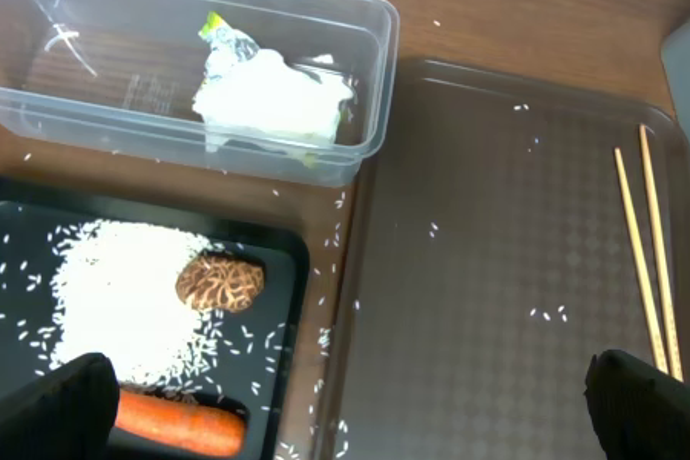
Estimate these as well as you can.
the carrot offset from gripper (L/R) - 101 mm left
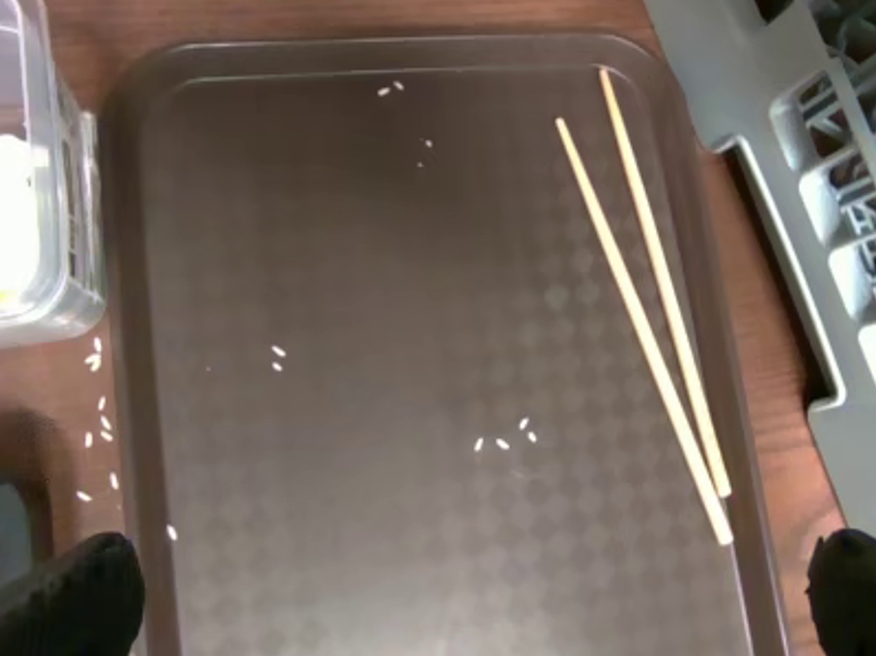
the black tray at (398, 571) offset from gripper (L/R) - 37 mm left
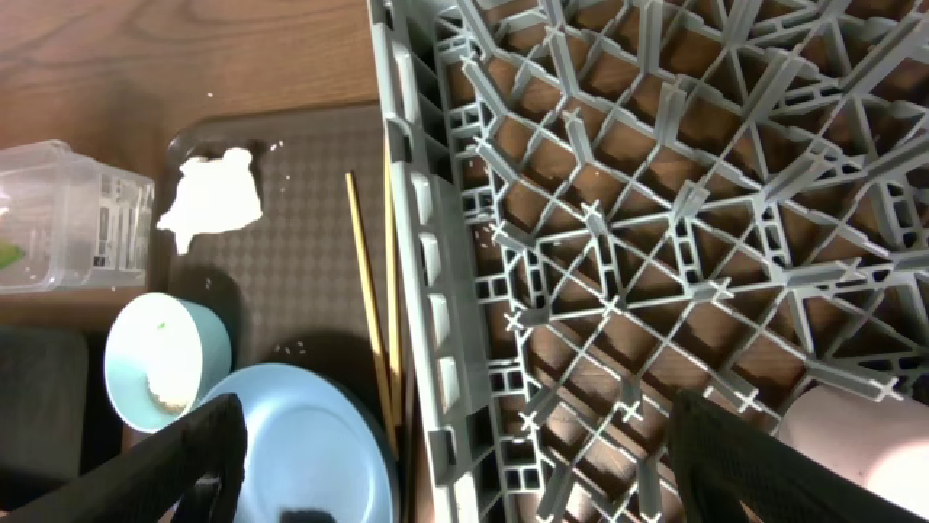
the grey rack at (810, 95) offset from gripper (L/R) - 214 mm right
